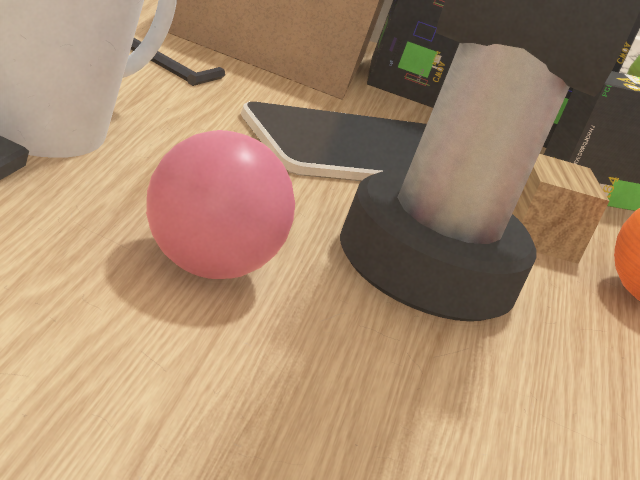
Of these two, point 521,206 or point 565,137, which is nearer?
point 521,206

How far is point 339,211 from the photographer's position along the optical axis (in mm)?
682

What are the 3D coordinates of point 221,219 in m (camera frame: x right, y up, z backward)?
(-0.042, 0.009, -0.534)

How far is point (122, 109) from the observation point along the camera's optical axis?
2.312ft

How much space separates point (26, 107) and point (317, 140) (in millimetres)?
191

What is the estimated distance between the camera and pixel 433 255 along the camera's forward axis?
598 mm

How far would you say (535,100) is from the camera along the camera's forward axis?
0.58m

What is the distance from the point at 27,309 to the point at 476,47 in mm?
236

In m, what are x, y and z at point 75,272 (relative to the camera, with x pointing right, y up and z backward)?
(-0.105, -0.014, -0.542)

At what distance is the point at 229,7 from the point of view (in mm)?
820

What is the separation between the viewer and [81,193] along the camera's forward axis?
1.984ft

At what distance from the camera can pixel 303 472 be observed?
1.553 feet

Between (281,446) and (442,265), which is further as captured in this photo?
(442,265)

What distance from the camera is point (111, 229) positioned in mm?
584

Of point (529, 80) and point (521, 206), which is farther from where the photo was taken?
point (521, 206)

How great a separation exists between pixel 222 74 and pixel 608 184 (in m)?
0.26

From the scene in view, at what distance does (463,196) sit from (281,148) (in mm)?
142
